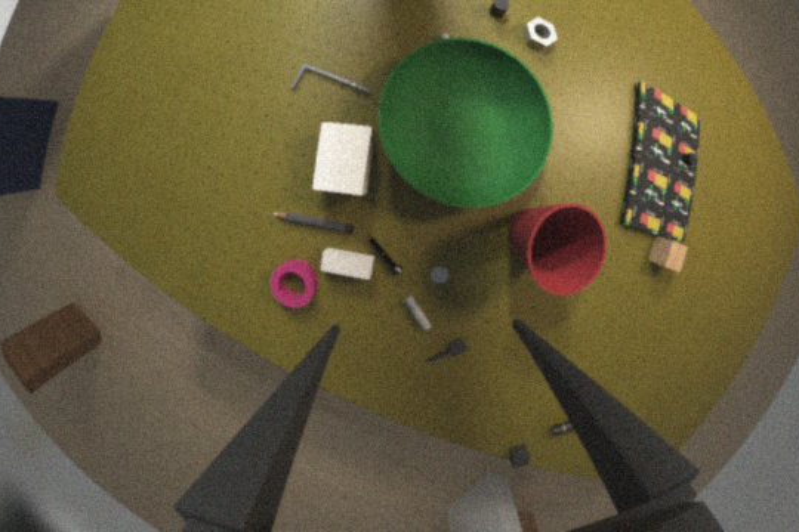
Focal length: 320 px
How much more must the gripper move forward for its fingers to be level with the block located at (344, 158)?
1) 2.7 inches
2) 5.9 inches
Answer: 2) 5.9 inches
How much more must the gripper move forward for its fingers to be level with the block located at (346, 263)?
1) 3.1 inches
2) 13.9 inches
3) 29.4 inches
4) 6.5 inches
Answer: 4) 6.5 inches
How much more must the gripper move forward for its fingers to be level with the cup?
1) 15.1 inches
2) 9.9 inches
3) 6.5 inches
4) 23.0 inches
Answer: 3) 6.5 inches
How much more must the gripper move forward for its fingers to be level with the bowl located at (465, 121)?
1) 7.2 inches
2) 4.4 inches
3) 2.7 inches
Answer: 1) 7.2 inches
